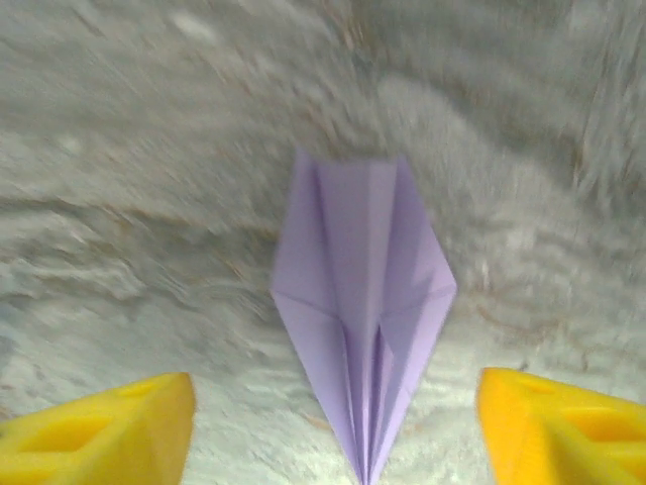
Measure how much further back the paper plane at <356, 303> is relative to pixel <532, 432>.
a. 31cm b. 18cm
b
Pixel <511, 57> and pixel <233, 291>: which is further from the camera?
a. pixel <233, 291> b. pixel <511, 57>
b
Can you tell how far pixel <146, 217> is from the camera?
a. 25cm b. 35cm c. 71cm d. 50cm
a
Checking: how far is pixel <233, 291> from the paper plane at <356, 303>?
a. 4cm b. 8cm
b
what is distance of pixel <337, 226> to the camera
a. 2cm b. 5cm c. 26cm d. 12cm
c
